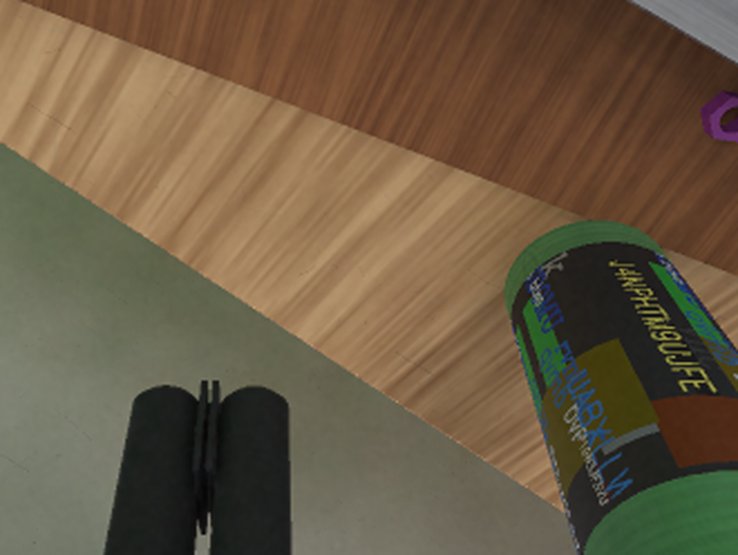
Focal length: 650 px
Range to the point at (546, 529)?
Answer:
The depth is 70.2 centimeters.
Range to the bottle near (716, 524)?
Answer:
The depth is 13.4 centimeters.
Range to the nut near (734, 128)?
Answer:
The depth is 20.8 centimeters.
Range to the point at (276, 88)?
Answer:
The depth is 20.5 centimeters.
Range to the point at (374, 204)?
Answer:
The depth is 23.0 centimeters.
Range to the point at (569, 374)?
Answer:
The depth is 18.3 centimeters.
